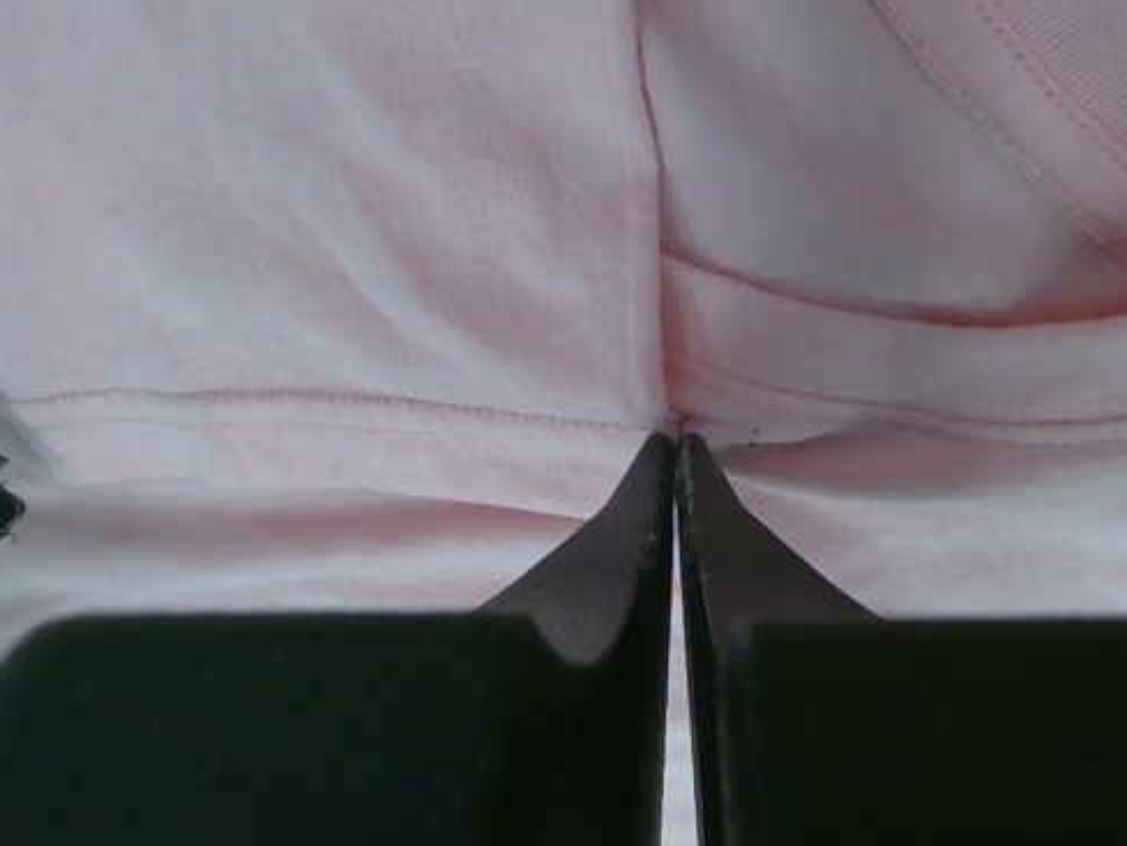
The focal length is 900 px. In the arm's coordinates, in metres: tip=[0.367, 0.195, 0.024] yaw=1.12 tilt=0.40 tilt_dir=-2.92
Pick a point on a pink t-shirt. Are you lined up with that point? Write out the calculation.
Pink t-shirt: at (425, 150)
Spot straight below the gripper: (683, 450)
Offset right in the picture ≈ -0.037 m
Offset up in the picture ≈ 0.052 m
Picture right, in the arm's axes = (cos(yaw), sin(yaw)) = (cos(1.12), sin(1.12)) = (0.436, 0.900)
Picture up, in the arm's axes = (-sin(yaw), cos(yaw)) = (-0.900, 0.436)
Move = offset right × picture right + offset up × picture up = -0.037 × (0.436, 0.900) + 0.052 × (-0.900, 0.436) = (-0.063, -0.011) m
Target = tip + move = (0.367, 0.195) + (-0.063, -0.011) = (0.304, 0.184) m
Length of the move = √((-0.063)² + (-0.011)²) = 0.064 m
Lined up (within 0.02 m)? 0.064 ≥ 0.02, so no
